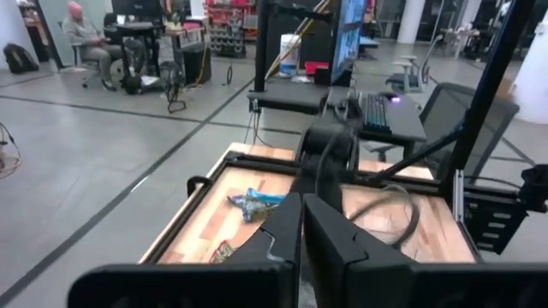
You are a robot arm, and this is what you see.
farther target (pixel (383, 229), pixel (375, 244)):
Pixel (383, 229).
pixel (163, 208) depth estimate:
1.8 meters.
pixel (61, 134) depth (from camera):
2.5 meters.
pixel (18, 177) depth:
2.0 meters.
depth of pixel (337, 204):
0.3 meters.
pixel (247, 125) distance to camera:
2.7 meters.
